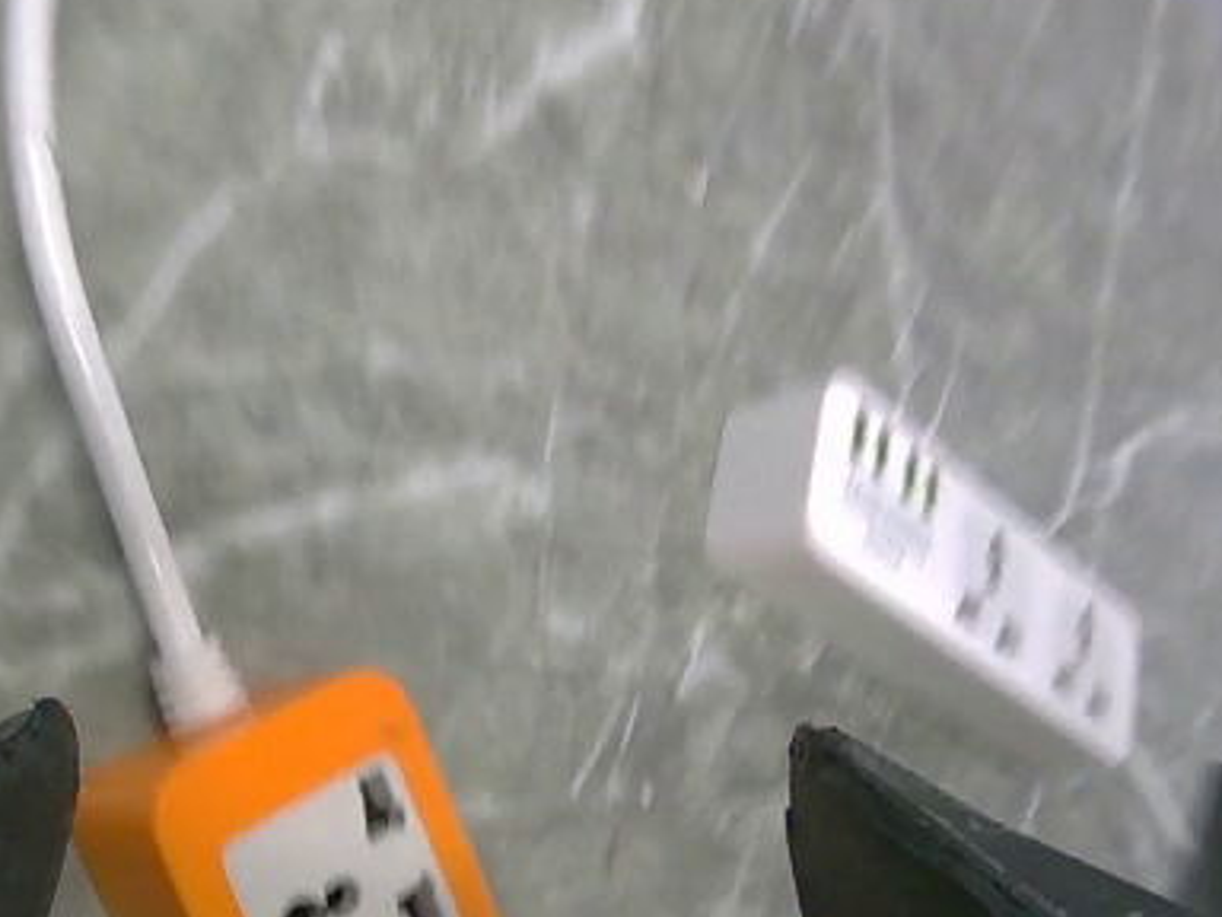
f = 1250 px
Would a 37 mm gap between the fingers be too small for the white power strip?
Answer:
yes
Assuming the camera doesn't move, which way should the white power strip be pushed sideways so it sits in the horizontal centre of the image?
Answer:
left
